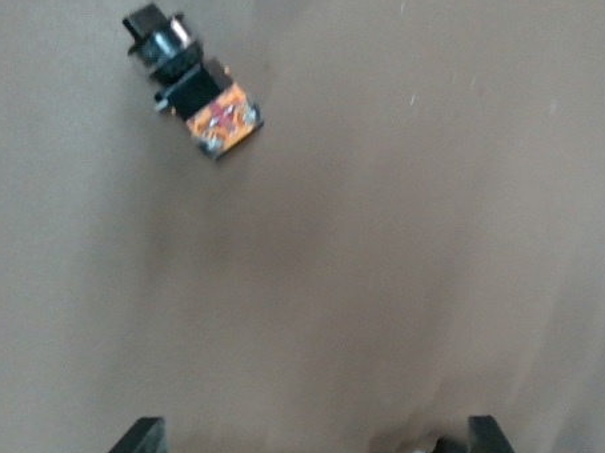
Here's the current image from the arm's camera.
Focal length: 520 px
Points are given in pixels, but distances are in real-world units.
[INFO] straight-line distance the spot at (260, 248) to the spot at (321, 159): 65 mm
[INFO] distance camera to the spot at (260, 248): 313 mm
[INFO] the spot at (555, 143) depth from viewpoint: 341 mm
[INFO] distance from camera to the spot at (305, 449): 351 mm
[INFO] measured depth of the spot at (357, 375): 347 mm
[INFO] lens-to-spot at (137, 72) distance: 278 mm
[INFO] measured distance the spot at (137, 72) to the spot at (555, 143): 266 mm
